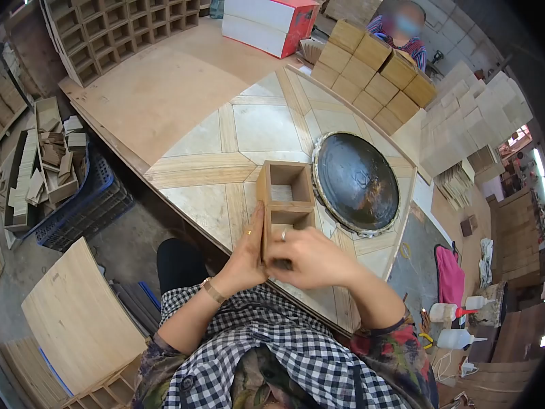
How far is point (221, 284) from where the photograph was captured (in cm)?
31.2

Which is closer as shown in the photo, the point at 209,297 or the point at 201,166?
the point at 209,297

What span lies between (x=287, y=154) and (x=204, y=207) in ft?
0.78

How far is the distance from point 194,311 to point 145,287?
817mm

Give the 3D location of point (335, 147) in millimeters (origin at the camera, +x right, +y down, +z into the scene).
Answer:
(170, -152, 530)

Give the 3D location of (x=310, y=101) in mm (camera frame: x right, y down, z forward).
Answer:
(123, -322, 595)

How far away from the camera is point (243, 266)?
319 mm

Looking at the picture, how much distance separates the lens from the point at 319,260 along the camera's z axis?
0.781 ft

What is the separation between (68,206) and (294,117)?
0.97 metres

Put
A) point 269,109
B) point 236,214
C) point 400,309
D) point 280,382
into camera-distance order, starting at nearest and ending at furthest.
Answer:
point 280,382 → point 400,309 → point 236,214 → point 269,109

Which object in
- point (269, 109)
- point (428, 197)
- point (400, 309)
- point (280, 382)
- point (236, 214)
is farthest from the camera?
point (428, 197)

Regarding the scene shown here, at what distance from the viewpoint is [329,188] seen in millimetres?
483

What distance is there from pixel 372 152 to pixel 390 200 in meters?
0.16

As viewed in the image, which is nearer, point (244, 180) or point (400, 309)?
point (400, 309)

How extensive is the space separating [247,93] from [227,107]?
8.6cm

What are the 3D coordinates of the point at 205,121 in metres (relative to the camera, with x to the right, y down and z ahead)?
(-0.165, -0.209, 0.479)

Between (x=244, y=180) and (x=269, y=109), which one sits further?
(x=269, y=109)

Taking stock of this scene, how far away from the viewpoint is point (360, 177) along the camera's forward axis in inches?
20.77

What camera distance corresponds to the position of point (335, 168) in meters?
0.51

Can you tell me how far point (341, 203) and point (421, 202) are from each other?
386 millimetres

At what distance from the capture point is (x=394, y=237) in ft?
1.68

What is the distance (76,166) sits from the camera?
2.049 feet

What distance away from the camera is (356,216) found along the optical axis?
1.587 ft
